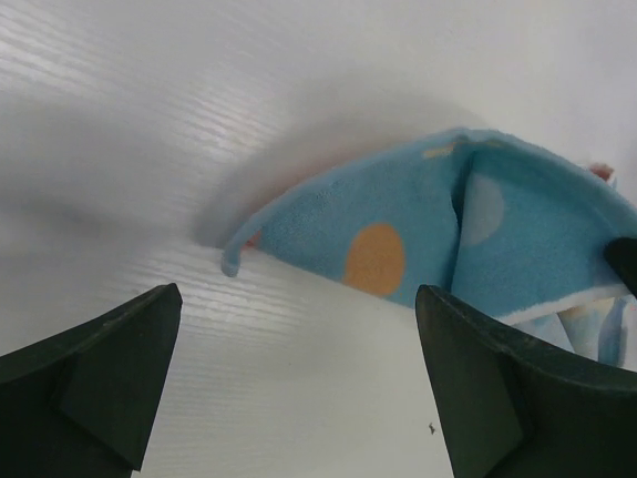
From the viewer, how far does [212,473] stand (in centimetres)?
22.4

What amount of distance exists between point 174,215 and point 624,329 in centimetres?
49.1

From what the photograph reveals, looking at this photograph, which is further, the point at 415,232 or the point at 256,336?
the point at 415,232

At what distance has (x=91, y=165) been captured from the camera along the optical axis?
16.2 cm

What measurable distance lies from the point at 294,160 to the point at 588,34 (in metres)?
0.253

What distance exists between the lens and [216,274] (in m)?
0.200

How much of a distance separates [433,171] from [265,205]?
94 mm

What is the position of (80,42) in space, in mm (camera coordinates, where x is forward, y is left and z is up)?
(152, 84, 69)

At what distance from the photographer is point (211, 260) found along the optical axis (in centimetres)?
19.7

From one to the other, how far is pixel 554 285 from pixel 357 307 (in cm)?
10.5

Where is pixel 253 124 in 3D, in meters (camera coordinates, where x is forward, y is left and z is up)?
(0.193, 0.029, 0.051)

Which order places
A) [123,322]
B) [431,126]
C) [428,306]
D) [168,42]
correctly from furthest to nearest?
[431,126], [168,42], [428,306], [123,322]

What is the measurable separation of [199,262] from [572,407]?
0.529 ft

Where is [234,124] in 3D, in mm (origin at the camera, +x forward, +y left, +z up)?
(188, 37, 49)

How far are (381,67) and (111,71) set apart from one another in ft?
0.421

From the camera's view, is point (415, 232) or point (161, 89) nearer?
point (161, 89)

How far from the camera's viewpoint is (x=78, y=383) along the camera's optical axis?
0.277ft

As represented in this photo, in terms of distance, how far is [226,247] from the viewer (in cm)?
19.9

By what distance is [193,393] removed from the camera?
0.207 metres

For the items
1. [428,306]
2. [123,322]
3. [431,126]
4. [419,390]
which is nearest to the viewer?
[123,322]

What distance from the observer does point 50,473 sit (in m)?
0.075

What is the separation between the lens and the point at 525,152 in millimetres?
204

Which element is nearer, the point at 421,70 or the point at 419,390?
the point at 421,70
